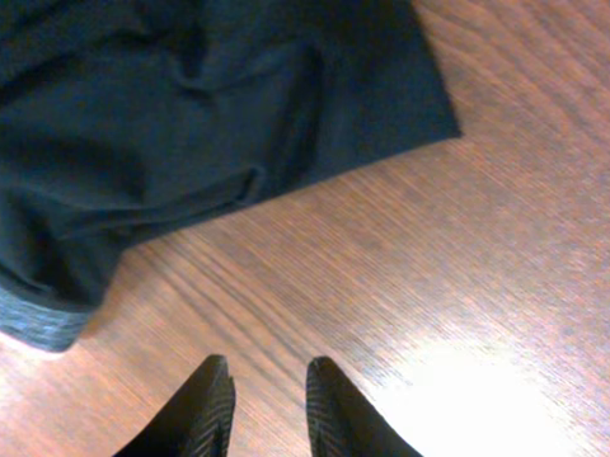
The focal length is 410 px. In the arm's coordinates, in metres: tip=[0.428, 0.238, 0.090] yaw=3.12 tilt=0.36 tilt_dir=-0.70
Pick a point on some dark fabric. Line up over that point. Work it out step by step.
Dark fabric: pixel (113, 119)
Spot straight below the gripper: (328, 262)
Gap right in the picture: about -0.100 m
Gap up in the picture: about 0.064 m
Picture right, in the arm's axes = (cos(yaw), sin(yaw)) = (cos(3.12), sin(3.12)) = (-1.000, 0.022)
Picture up, in the arm's axes = (-sin(yaw), cos(yaw)) = (-0.022, -1.000)
Move = gap right * picture right + gap up * picture up = -0.100 * (-1.000, 0.022) + 0.064 * (-0.022, -1.000) = (0.099, -0.066) m
Target = tip + move = (0.428, 0.238) + (0.099, -0.066) = (0.527, 0.172) m
Length of the move = sqrt(0.099^2 + (-0.066)^2) = 0.119 m
Lined up before moving (within 0.02 m)? 0.119 >= 0.02, so no
